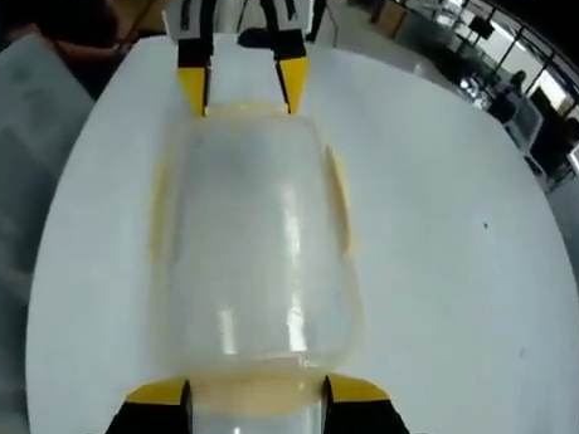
Looking at this photo, what's the depth of the end latch at pixel (257, 395)?
approx. 10.7 centimetres
Am I right that the spot at (439, 87) is closer to the camera than the spot at (83, 140), or not?
no
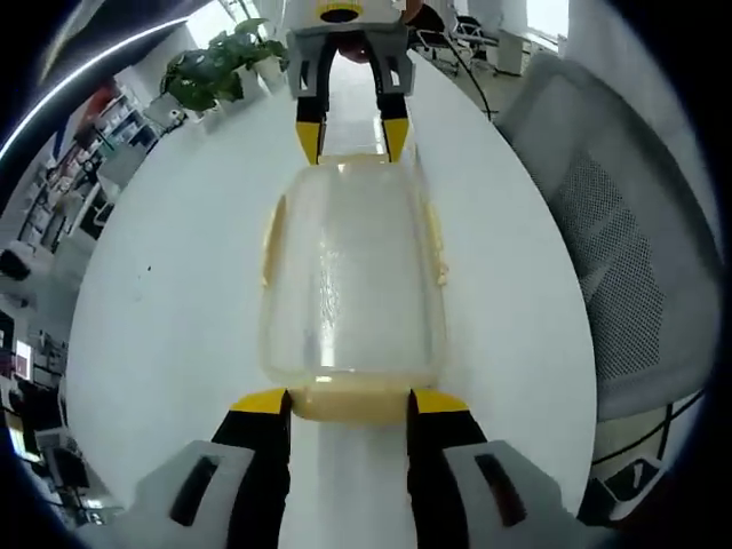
Looking at this photo, what's the depth of the spot at (363, 404)?
approx. 11.5 centimetres
Am I right that the spot at (223, 101) is closer to the camera than the spot at (303, 327), or not?
no
